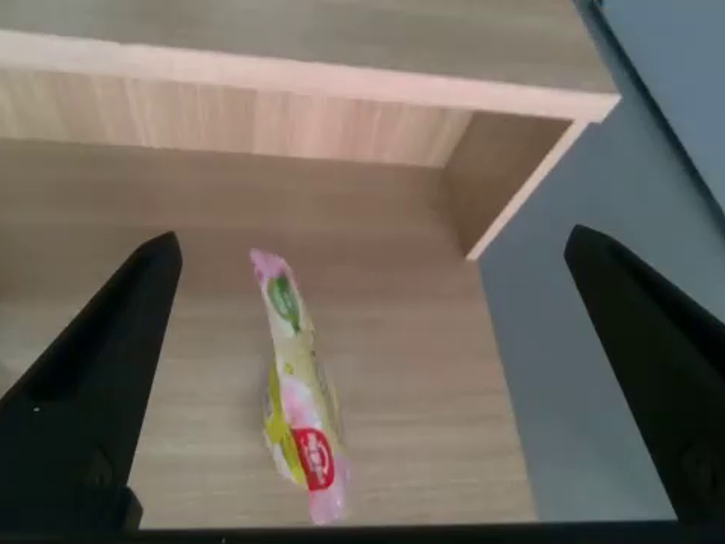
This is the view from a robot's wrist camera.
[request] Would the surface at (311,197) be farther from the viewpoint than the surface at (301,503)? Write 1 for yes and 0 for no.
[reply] 1
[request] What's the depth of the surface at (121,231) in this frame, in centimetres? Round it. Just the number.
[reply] 52
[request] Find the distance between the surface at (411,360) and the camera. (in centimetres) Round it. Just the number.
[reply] 55
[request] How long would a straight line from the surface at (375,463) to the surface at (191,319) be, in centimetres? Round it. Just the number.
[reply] 23
